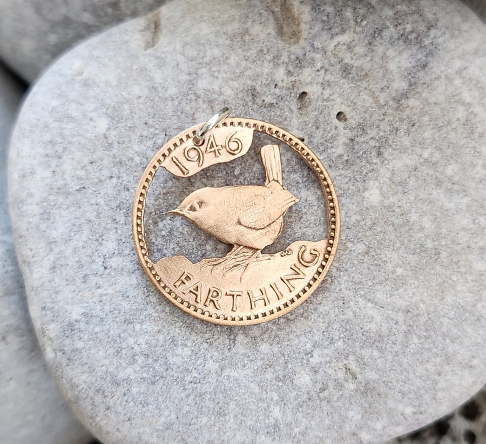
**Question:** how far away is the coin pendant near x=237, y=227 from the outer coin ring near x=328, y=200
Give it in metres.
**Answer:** Straight line: 0.009 m.

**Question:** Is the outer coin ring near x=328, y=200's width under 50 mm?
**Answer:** Yes.

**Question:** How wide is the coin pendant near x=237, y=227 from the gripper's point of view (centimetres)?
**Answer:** Maybe 2.0 cm.

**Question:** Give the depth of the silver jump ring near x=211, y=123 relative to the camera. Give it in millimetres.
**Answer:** 69 mm or so.

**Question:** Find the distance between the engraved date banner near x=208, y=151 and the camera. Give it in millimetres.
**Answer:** Depth: 70 mm.

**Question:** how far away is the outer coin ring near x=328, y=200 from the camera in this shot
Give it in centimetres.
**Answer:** I'd say 7.1 cm.

